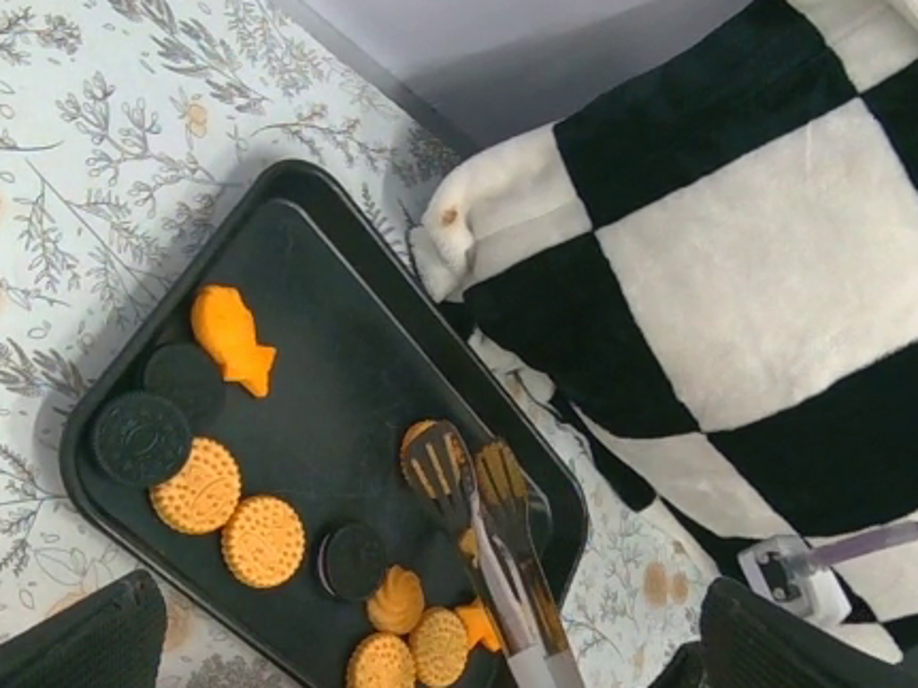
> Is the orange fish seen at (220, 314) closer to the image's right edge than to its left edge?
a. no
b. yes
a
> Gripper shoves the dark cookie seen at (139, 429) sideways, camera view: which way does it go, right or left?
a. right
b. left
b
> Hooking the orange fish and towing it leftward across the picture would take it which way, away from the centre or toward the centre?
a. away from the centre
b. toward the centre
a
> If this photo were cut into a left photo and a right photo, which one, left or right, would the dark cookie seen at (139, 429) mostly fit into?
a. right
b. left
b
